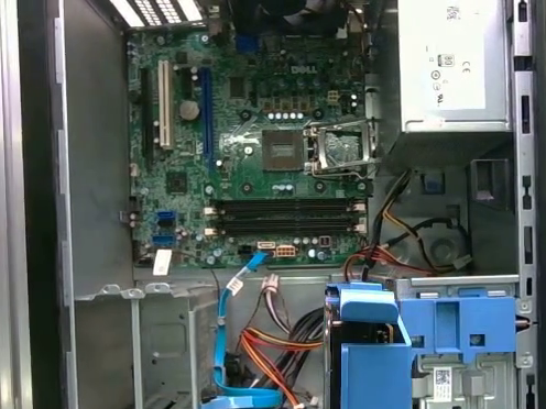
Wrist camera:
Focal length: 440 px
### How wide does the hand have to open to take the processor chip at 282,145?
4.1 cm

